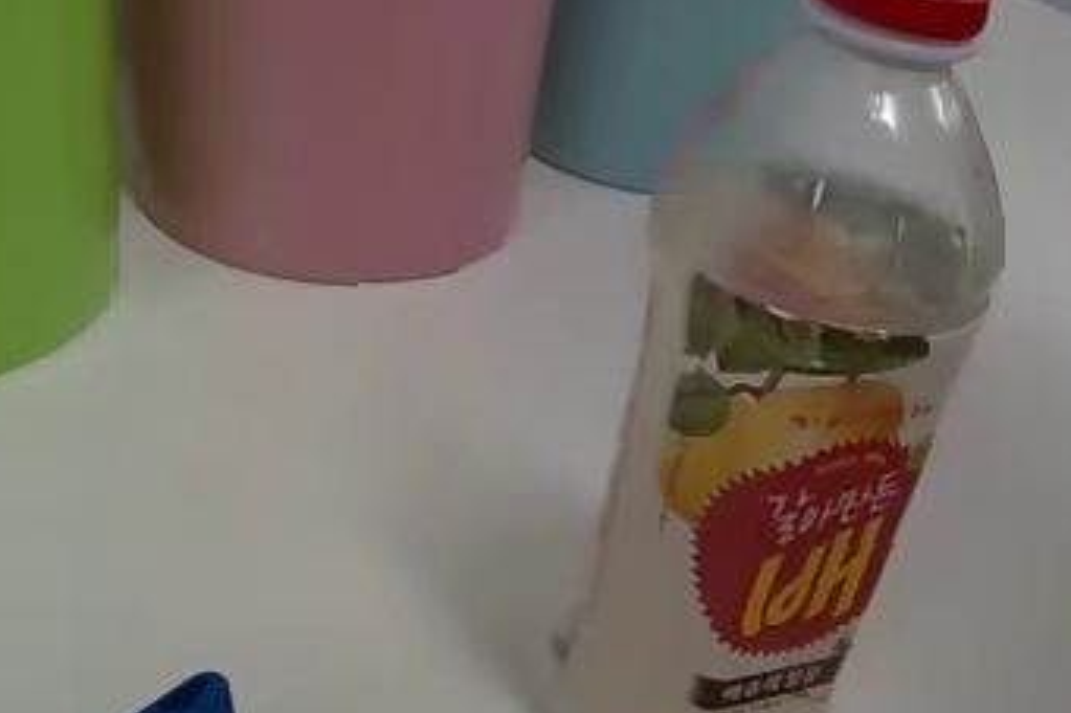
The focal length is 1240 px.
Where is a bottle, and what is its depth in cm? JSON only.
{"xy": [818, 274], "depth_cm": 21.3}
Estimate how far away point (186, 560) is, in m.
0.33
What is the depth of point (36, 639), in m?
0.29
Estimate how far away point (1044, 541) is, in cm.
40.4
